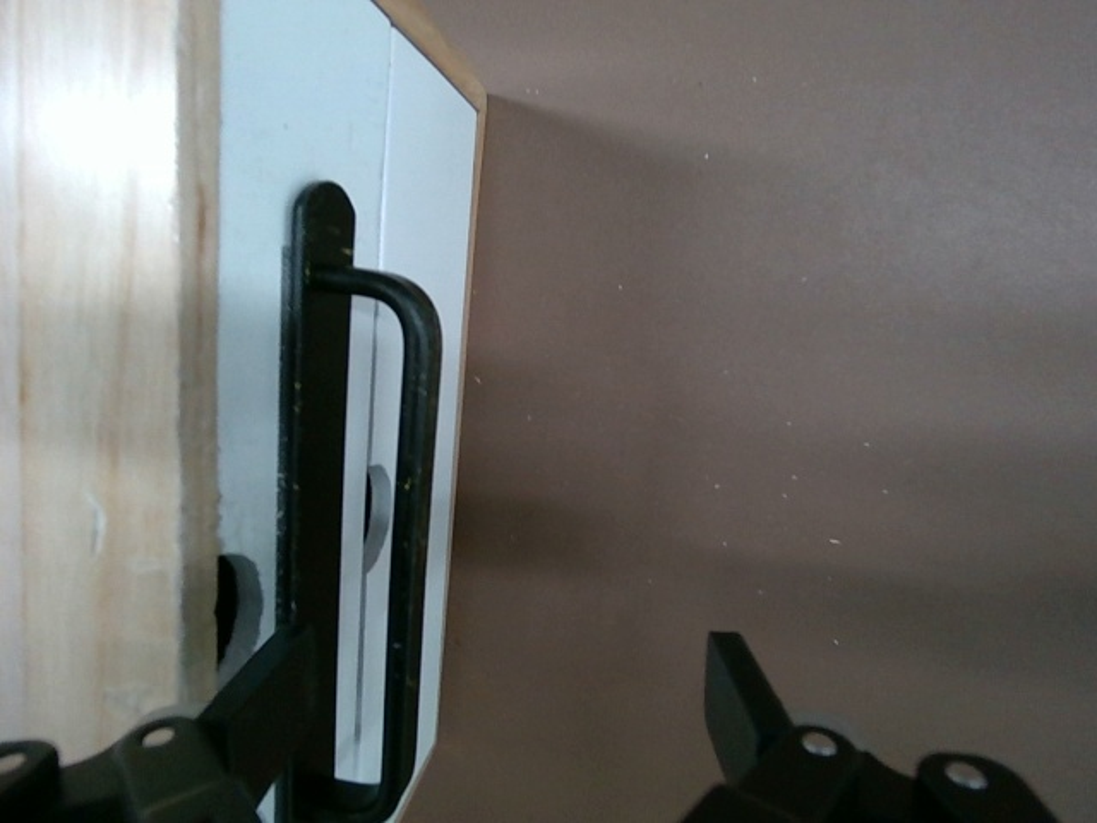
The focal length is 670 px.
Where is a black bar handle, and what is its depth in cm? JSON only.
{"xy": [326, 278], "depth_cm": 16.4}
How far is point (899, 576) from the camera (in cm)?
31.9
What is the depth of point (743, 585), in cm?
33.2
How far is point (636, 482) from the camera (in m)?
0.33
